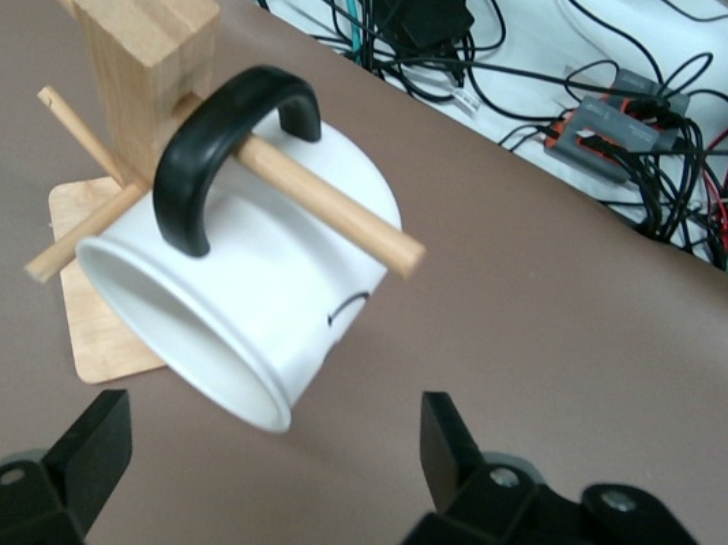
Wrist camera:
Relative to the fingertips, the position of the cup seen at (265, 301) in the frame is higher.
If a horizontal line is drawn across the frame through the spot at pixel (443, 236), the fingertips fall below it.
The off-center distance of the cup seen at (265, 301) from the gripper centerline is 0.1 inches left.
